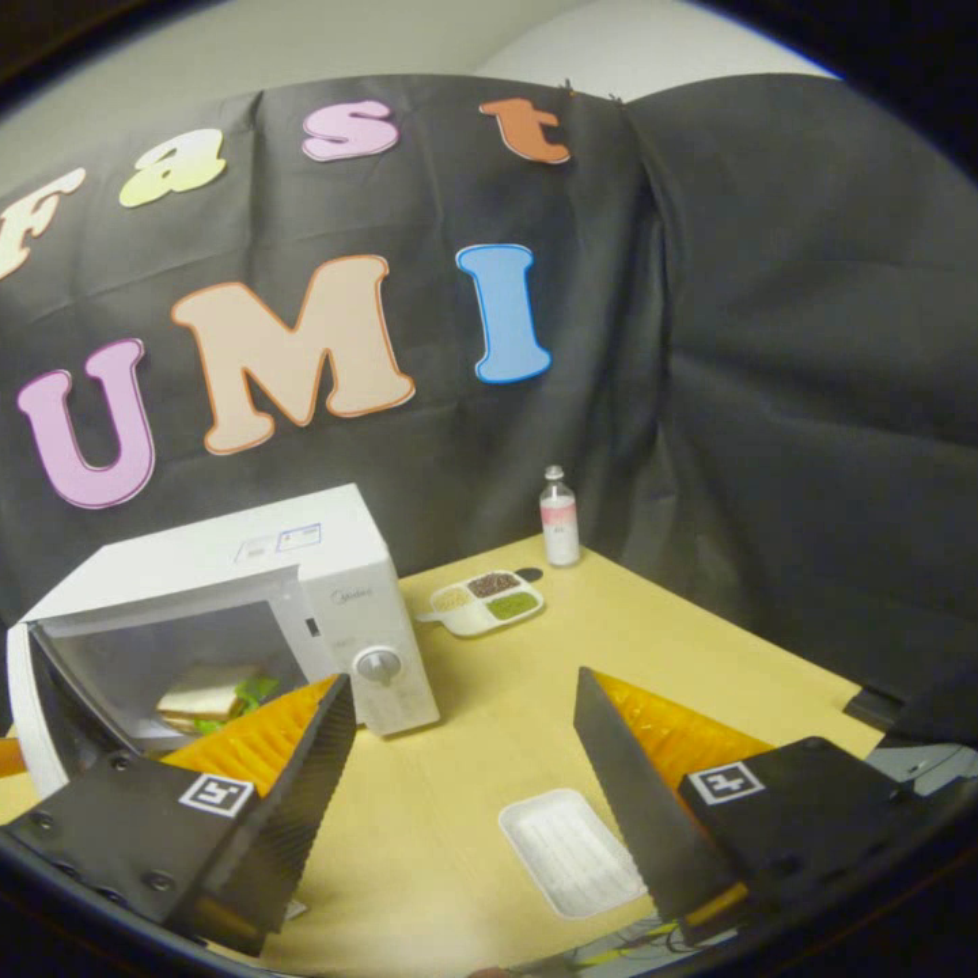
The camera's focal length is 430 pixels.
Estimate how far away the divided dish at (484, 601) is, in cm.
70.7
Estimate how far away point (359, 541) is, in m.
0.394
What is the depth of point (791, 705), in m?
0.314
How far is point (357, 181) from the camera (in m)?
0.559
